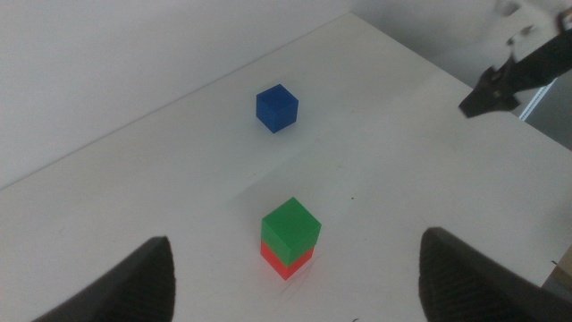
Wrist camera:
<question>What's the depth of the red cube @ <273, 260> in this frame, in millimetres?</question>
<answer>532 millimetres.</answer>
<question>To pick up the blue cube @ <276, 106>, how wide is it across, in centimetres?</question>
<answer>7.5 centimetres.</answer>
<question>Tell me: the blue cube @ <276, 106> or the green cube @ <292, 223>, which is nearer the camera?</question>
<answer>The green cube.</answer>
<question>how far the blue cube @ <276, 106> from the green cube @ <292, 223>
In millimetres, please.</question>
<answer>259 millimetres.</answer>
